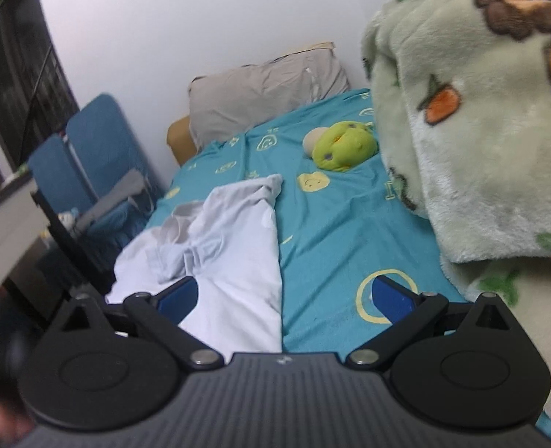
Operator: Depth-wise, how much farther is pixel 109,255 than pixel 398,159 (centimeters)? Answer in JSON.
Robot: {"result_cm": 81.0}
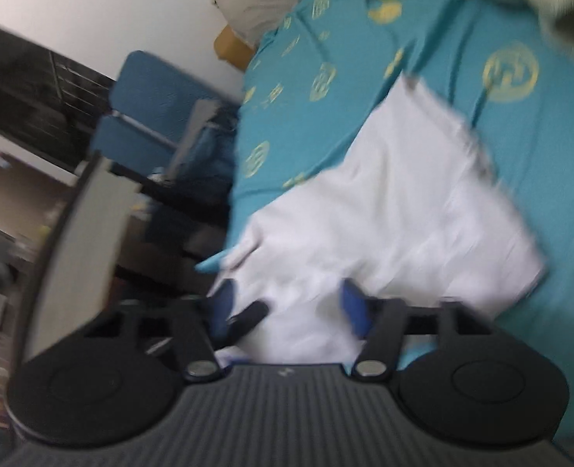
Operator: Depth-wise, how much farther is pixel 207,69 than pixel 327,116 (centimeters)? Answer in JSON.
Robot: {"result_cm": 85.1}
